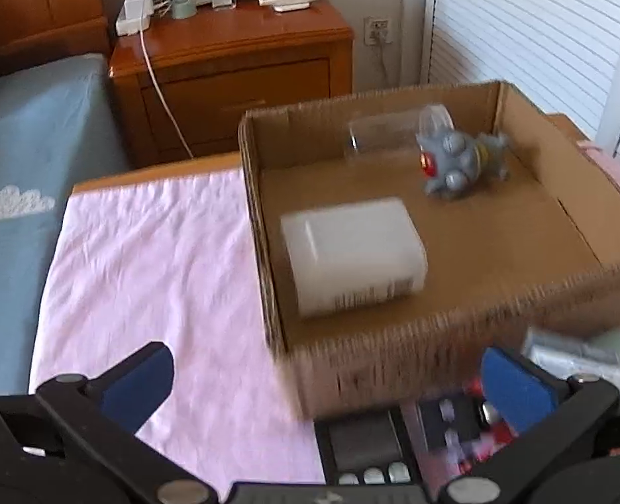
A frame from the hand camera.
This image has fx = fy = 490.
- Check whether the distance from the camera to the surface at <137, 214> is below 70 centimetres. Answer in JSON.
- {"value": true}
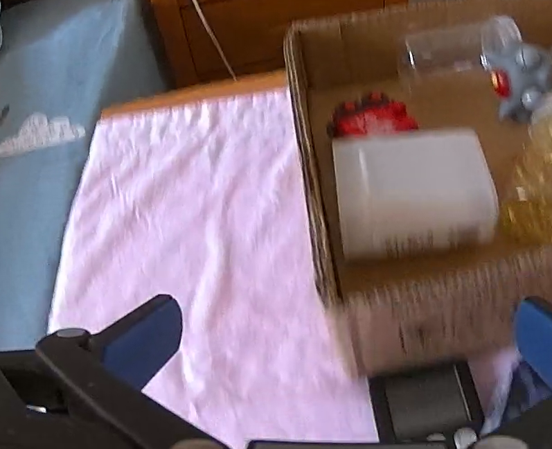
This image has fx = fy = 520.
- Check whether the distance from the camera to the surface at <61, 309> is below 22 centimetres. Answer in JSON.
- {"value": false}
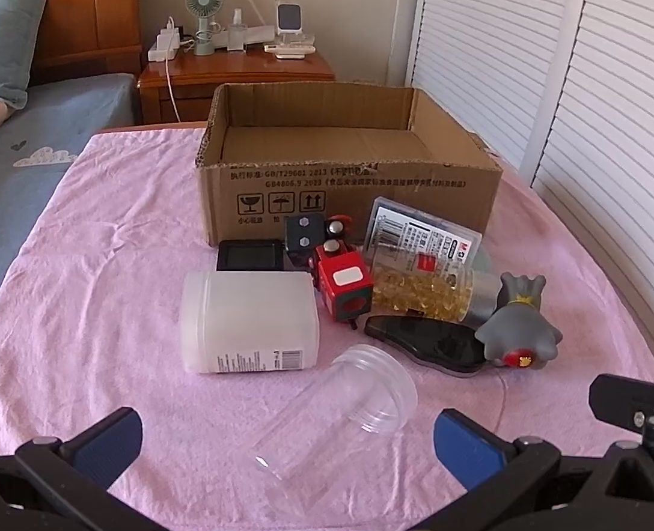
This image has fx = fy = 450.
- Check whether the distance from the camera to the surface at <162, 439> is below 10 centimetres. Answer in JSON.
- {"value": false}
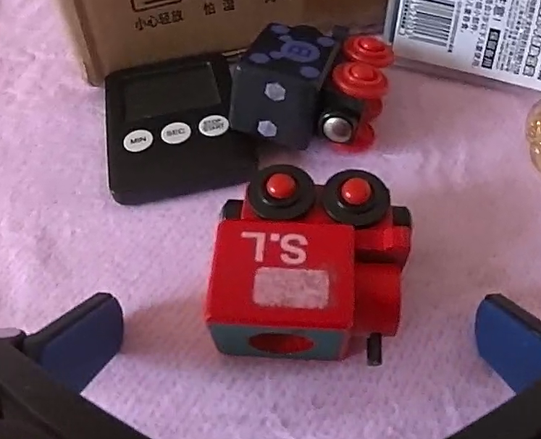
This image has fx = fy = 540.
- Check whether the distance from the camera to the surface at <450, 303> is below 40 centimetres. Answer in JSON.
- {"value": true}
